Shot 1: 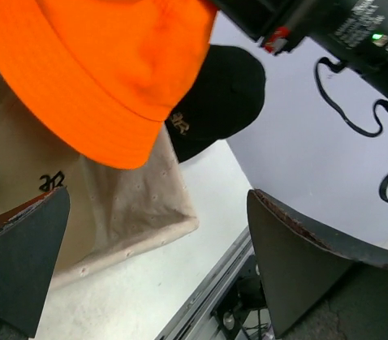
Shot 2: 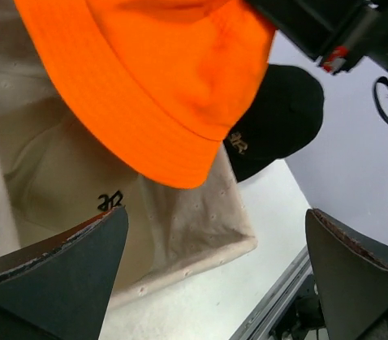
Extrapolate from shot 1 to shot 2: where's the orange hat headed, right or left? right
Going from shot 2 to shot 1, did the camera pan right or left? right
